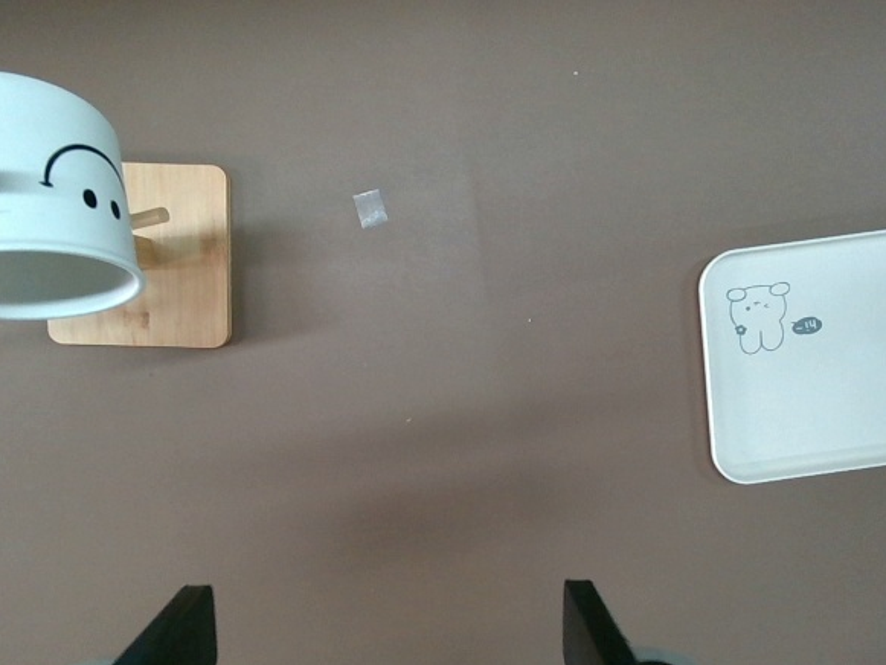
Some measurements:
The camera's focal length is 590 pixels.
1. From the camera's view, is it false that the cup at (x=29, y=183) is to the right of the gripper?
Yes
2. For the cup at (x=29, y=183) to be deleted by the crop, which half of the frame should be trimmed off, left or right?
Left
